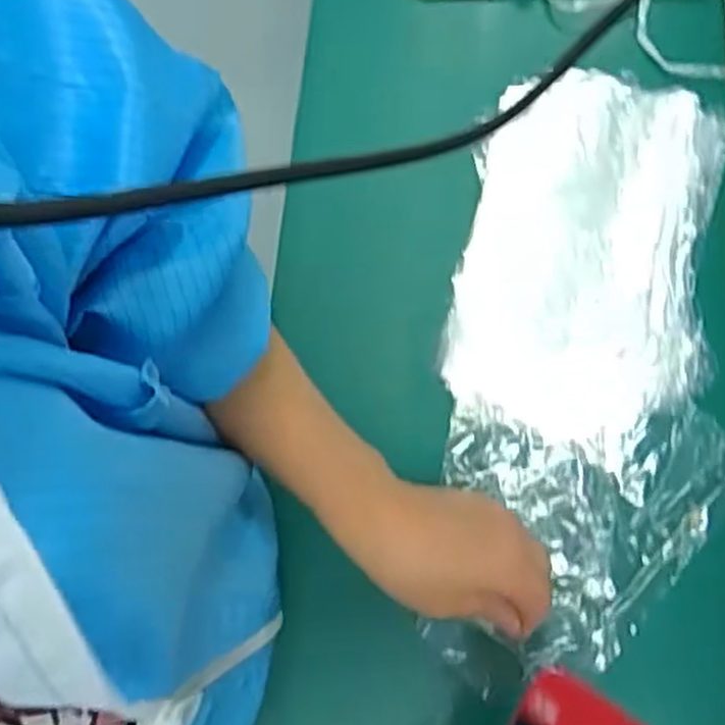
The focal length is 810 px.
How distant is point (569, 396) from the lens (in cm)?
48.3

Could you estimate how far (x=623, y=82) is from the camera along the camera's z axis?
1.806 ft

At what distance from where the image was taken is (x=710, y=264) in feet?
1.666

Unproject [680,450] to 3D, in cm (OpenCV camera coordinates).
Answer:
(18.7, 5.2, 46.9)

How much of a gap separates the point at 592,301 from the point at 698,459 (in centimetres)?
11.2

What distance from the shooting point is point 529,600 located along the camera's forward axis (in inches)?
16.27

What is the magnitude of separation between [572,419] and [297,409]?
191 mm

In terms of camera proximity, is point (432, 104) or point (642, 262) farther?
point (432, 104)

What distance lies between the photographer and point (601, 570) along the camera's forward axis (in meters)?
0.458

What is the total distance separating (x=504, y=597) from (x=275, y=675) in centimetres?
16.1

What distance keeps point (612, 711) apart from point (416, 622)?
0.483 feet

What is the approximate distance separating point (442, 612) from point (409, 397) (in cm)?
13.8

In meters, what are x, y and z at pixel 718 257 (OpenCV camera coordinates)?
(0.230, -0.068, 0.510)

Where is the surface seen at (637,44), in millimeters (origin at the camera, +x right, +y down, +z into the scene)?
(198, -229, 564)

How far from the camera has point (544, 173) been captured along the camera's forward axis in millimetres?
515

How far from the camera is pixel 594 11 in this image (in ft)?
1.831

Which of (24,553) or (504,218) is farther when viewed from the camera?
(504,218)

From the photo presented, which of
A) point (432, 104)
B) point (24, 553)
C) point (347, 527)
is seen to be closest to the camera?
point (24, 553)

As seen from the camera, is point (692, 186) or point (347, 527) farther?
point (692, 186)

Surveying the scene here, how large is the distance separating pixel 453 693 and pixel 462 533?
106mm

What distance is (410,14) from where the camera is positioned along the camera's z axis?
0.580m

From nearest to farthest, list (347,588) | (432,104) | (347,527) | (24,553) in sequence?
1. (24,553)
2. (347,527)
3. (347,588)
4. (432,104)

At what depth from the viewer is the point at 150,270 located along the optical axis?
0.303 m
